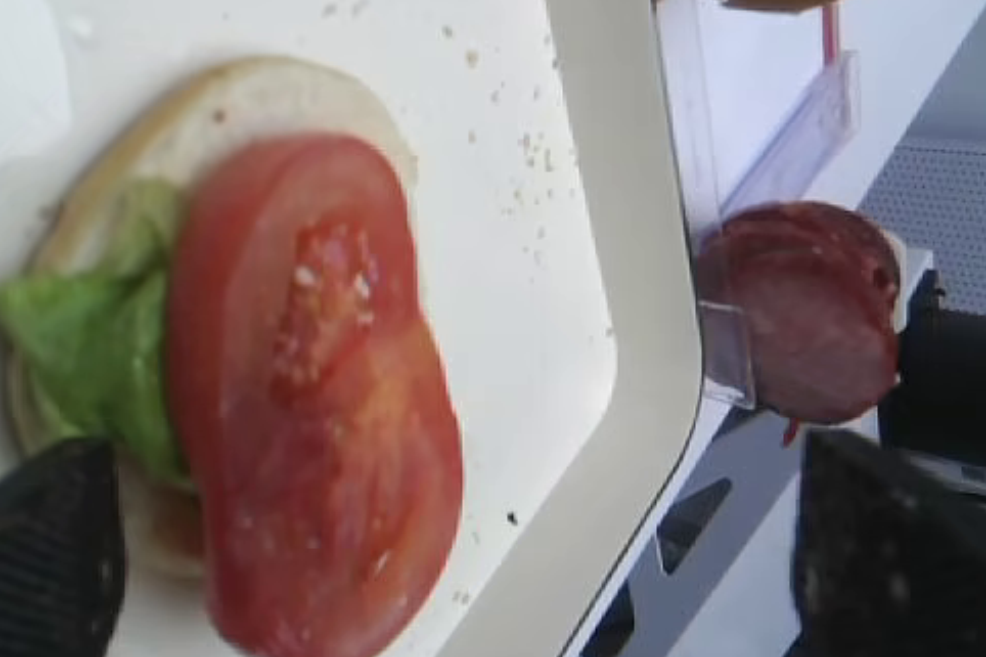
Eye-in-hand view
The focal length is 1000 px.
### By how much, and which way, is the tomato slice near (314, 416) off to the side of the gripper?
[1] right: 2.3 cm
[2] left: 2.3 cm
2

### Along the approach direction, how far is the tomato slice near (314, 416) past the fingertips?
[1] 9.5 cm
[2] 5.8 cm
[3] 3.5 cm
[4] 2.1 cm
3

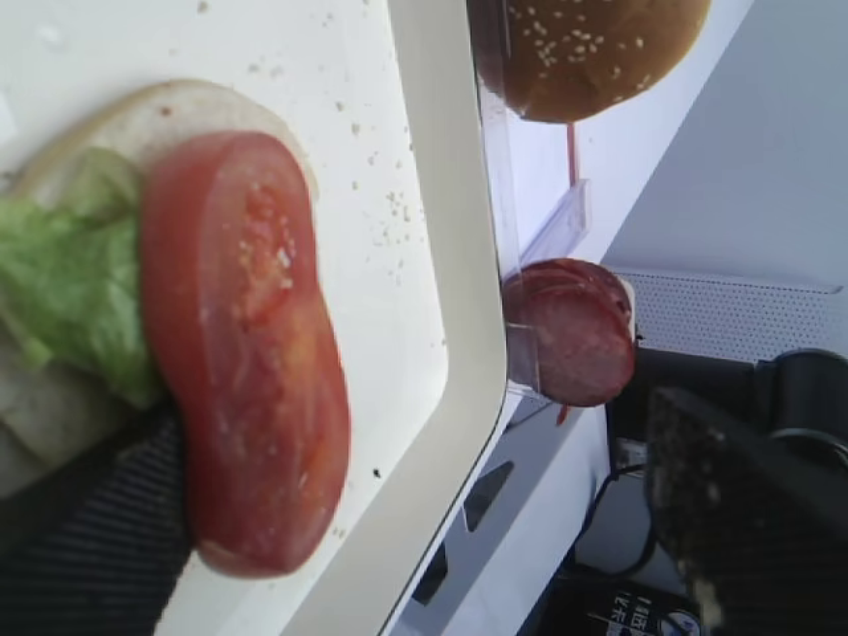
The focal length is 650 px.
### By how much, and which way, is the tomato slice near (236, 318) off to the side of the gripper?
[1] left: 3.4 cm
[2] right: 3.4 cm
1

